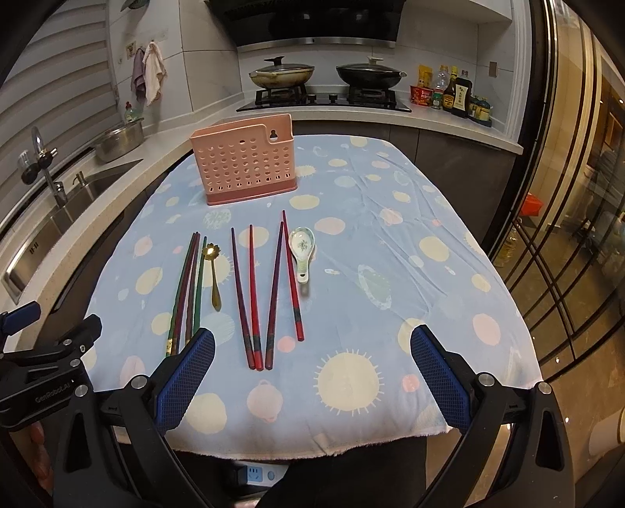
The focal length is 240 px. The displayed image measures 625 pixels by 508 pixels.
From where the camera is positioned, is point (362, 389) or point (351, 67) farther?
point (351, 67)

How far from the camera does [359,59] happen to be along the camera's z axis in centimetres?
99.7

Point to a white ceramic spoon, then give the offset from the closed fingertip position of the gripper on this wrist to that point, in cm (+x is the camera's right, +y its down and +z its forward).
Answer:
[301,245], offset (-1.9, -6.1, 22.7)

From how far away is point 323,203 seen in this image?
43.2cm

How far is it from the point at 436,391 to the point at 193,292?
1.006 ft

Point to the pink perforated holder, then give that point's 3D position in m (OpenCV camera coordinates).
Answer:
(245, 164), at (-0.125, -0.179, 0.406)

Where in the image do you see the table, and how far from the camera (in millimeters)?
(449, 296), 284 millimeters

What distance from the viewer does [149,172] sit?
20.02 inches

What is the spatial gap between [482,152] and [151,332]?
1209mm

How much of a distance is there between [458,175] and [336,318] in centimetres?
97.3

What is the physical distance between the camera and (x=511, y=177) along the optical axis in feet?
2.674

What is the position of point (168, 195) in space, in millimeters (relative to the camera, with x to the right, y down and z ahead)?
(-352, -162, 492)

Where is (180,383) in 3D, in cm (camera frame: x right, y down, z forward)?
(-5.1, 4.6, 7.4)

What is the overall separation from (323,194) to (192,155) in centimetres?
52.6

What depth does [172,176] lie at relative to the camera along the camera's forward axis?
0.571 m

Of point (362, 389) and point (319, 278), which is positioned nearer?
point (362, 389)

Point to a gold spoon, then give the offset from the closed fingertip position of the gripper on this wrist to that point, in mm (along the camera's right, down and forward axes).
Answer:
(214, 273), offset (-142, -21, 194)

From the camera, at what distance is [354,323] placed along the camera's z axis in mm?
266

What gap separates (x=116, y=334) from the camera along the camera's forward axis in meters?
0.247

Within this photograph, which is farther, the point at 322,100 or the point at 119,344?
the point at 322,100

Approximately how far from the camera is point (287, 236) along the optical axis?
1.217 feet
